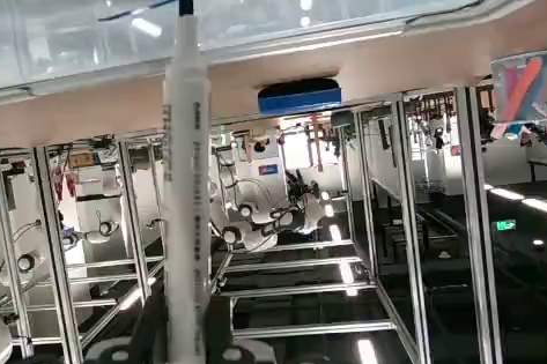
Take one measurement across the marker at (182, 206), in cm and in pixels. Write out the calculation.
True size ≈ 1.2 cm
Edges: (167, 206), (209, 206)
Apparent size = 209 − 167 = 42 px
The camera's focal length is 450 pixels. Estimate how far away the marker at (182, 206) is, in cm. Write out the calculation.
Distance from the camera = focal length × true size / apparent size = 450 × 1.2 / 42 = 12.9 cm
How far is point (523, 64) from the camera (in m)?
0.655
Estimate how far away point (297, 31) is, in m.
0.218
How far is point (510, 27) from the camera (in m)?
0.372
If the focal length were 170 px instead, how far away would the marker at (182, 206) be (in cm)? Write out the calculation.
Distance from the camera = focal length × true size / apparent size = 170 × 1.2 / 42 = 4.9 cm
